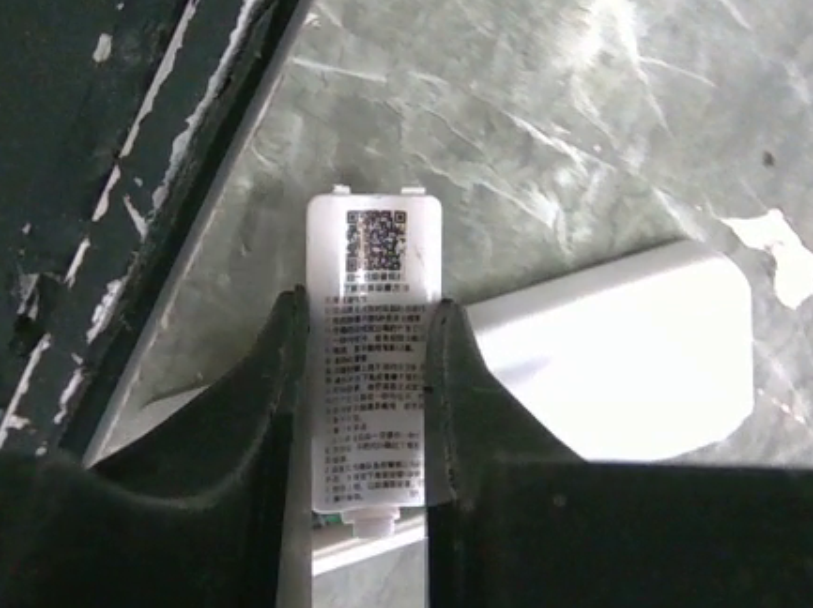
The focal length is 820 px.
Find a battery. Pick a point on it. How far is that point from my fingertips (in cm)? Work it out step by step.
Where the fingertips would meet: pixel (379, 320), depth ≈ 14.9 cm
Battery: pixel (370, 229), depth ≈ 14.0 cm
Ahead = object depth - fingertip depth = 14.0 - 14.9 = -0.9 cm
Right of the fingertips ≈ -0.1 cm
Down from the fingertips ≈ -1.7 cm
Distance = sqrt(ahead^2 + right^2 + down^2) = sqrt((-0.9)^2 + (-0.1)^2 + (-1.7)^2) = 1.9 cm
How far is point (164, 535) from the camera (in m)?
0.044
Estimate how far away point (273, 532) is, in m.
0.071
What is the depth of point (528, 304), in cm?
16.8
